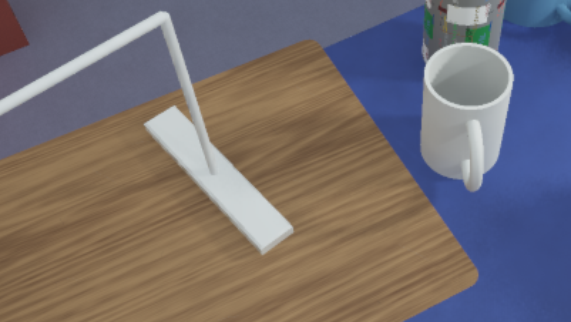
point (234, 203) depth from viewpoint (mm)	610
camera depth of point (265, 230) (mm)	592
point (167, 67) farther than point (454, 164) by (mm)	1309
3D distance between point (276, 227) and point (454, 164) (mm)	146
